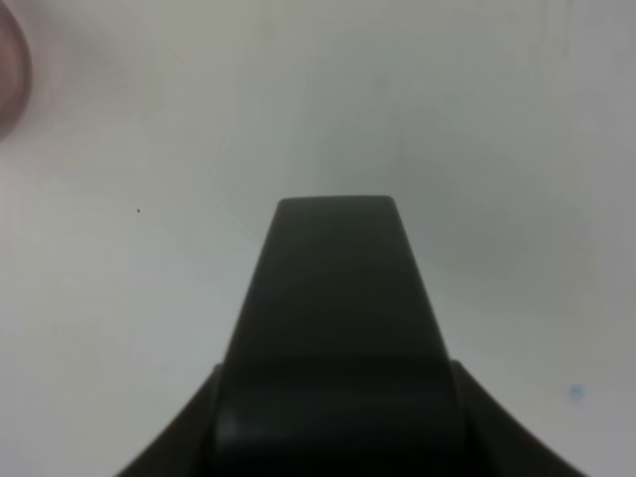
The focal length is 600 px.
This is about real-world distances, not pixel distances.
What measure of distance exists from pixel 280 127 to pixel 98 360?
12.3cm

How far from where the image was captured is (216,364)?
252mm

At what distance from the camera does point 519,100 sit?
22.4 cm

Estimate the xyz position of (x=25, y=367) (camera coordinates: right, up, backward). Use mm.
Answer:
(-121, -52, -251)

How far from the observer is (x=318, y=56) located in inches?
8.60

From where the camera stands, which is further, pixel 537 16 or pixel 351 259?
pixel 537 16

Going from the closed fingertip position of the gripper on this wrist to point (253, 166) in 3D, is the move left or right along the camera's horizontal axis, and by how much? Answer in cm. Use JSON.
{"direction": "left", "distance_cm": 2.9}

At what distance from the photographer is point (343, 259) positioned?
12.5cm

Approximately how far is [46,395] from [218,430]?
202 millimetres

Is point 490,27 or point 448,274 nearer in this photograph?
point 490,27

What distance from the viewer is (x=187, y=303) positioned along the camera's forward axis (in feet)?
0.802

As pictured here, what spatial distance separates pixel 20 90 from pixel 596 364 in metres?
0.250

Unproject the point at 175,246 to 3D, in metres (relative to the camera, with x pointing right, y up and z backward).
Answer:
(-0.056, -0.002, -0.238)

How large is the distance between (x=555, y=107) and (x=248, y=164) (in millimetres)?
116

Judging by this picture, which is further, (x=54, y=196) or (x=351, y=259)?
(x=54, y=196)

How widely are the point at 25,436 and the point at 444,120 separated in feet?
0.717

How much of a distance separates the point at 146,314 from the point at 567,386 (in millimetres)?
179

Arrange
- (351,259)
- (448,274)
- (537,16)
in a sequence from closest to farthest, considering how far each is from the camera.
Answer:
(351,259) < (537,16) < (448,274)

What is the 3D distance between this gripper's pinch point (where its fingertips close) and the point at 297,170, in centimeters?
12.5

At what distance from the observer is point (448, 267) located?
0.242 m

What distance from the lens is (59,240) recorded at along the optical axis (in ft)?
0.776

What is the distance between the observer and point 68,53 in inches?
8.56

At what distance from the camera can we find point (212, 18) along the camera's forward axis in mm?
214

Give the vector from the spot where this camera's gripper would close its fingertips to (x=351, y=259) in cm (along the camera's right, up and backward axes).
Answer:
(0.3, 2.7, -0.5)

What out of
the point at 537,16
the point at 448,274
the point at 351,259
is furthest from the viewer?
the point at 448,274

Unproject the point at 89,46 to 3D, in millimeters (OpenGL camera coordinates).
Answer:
(-81, 70, -217)

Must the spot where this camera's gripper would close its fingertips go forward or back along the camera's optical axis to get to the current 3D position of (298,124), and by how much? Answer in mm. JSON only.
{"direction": "forward", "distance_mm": 105}
